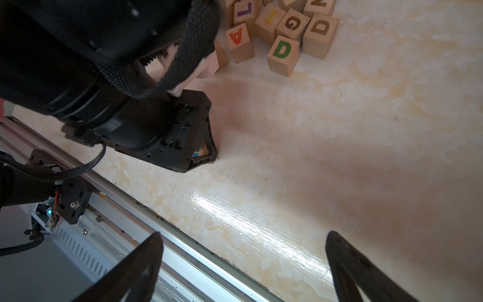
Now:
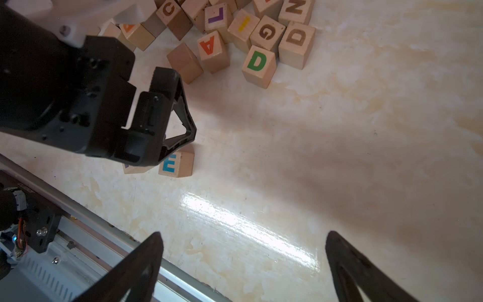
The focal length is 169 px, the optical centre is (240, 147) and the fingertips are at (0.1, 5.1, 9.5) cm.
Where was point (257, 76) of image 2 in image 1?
[282, 63]
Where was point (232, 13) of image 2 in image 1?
[258, 9]
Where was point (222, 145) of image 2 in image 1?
[245, 128]
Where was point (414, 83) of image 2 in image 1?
[437, 71]
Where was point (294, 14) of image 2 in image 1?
[319, 7]
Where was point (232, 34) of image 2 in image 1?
[259, 25]
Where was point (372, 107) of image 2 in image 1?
[393, 94]
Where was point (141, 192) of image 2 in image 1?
[166, 171]
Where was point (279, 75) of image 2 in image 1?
[302, 65]
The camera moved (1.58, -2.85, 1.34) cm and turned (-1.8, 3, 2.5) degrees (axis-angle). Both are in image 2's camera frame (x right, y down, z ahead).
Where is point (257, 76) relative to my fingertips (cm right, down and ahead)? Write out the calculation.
In image 1: (282, 63)
Lens distortion: small
Corrected for the turn = (282, 63) rotated by (1.8, -3, -2.5) degrees = (270, 56)
Shift in y = 56 - 76 = -20 px
Pixels from centre = 56 - 147 = -91 px
Depth = (focal length · move down - pixels from centre · move ahead) / shift = (169 · (-2.85) - (-91) · 1.34) / (-20) = (-481.65 - (-121.94)) / (-20) = -359.71 / (-20) = 18.0 cm
Right of the camera ≈ 1.8 cm
Down from the camera ≈ -7.1 cm
From the fingertips = (right, down, depth) - fingertips = (1.8, -7.1, 18.0) - (0.1, 5.1, 9.5) = (1.7, -12.2, 8.5) cm
Would the fingertips close on that exact spot? no
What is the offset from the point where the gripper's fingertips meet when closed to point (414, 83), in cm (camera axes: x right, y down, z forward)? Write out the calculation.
In image 1: (437, 71)
Lens distortion: small
Corrected for the turn = (437, 71) rotated by (1.8, -3, -2.5) degrees = (417, 61)
Shift in y = 61 - 83 = -22 px
Pixels from centre = 61 - 147 = -86 px
Depth = (focal length · move down - pixels from centre · move ahead) / shift = (169 · (-2.85) - (-86) · 1.34) / (-22) = (-481.65 - (-115.24)) / (-22) = -366.41 / (-22) = 16.7 cm
Right of the camera ≈ 17.2 cm
Down from the camera ≈ -5.9 cm
From the fingertips = (right, down, depth) - fingertips = (17.2, -5.9, 16.7) - (0.1, 5.1, 9.5) = (17.1, -11.0, 7.2) cm
Would the fingertips close on that exact spot? no
